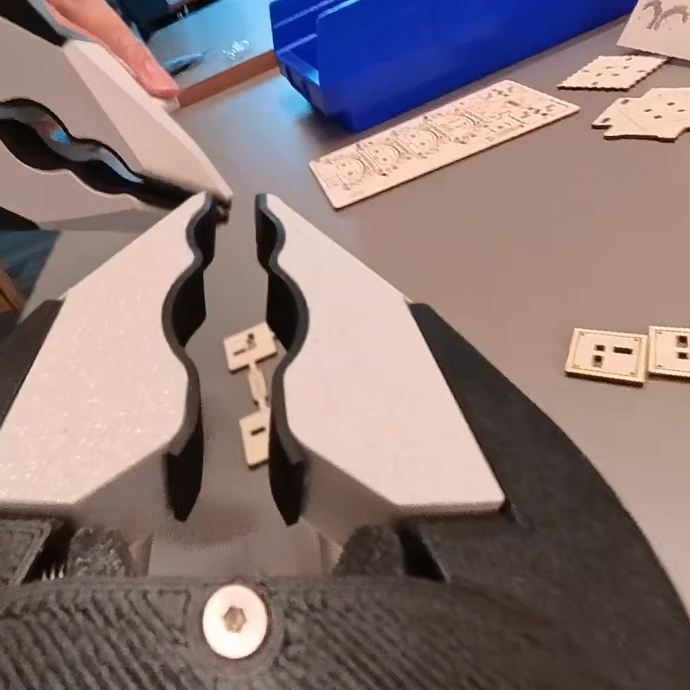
Guess how far the grey tabletop at 567,229 is from the lens. Measure in cm. Leave out the unit.
28.0
Order pixel 197,212 and pixel 187,596 by distance to the camera: which is closest?
pixel 187,596
Do you think pixel 23,358 or pixel 627,105 is closer to the camera?
pixel 23,358
Report the depth value at pixel 435,134. Measure in cm. Leave out the unit.
39.1
what depth is pixel 607,517 at
Measure in cm. Leave out the unit.
7.5
What depth does the camera see pixel 513,141 at (cm)? Leave out the unit.
35.5
What's the straight distance from the grey tabletop at 567,229 over to pixel 607,517 (cm)? Leave out the unit.
23.2
